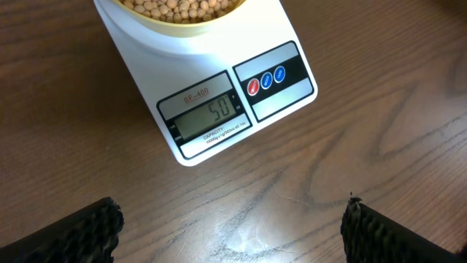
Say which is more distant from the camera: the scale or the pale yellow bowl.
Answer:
scale
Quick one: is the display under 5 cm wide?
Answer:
Yep
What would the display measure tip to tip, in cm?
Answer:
5.0
